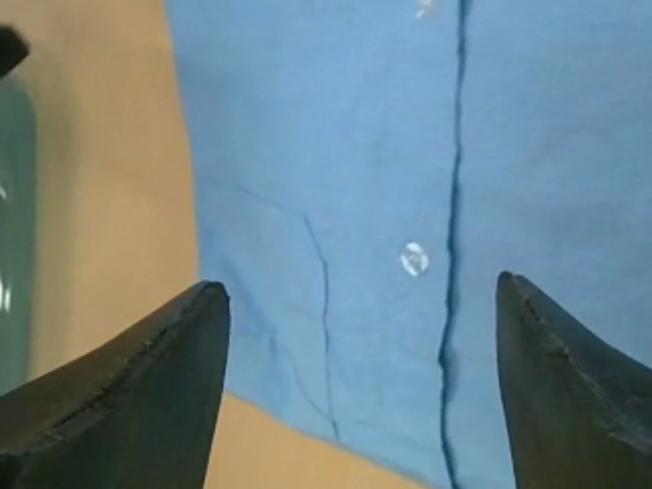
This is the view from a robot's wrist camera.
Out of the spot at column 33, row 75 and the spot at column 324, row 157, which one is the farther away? spot at column 33, row 75
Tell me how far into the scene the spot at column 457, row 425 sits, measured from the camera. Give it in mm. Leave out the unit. 270
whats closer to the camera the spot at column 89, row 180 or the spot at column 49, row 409 spot at column 49, row 409
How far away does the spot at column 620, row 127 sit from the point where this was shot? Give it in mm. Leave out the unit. 210
